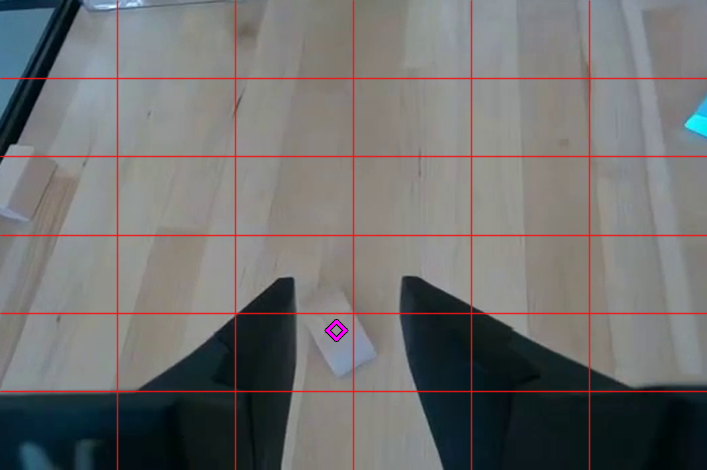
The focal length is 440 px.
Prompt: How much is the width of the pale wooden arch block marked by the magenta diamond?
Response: approximately 0.032 m

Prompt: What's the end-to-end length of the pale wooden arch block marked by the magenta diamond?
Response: approximately 0.058 m

